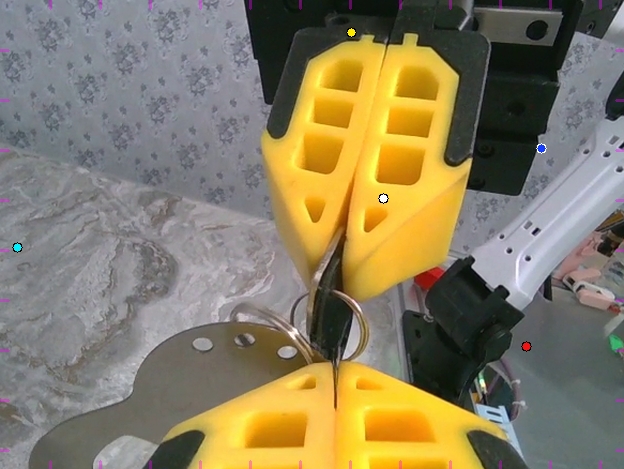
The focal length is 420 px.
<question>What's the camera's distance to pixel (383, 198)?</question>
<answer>about 9.3cm</answer>
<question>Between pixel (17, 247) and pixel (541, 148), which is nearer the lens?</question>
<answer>pixel (17, 247)</answer>
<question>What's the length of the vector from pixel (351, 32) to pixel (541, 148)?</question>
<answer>about 66.6cm</answer>
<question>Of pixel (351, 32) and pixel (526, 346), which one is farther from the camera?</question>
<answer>pixel (526, 346)</answer>
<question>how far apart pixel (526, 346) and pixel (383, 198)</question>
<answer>about 59.6cm</answer>
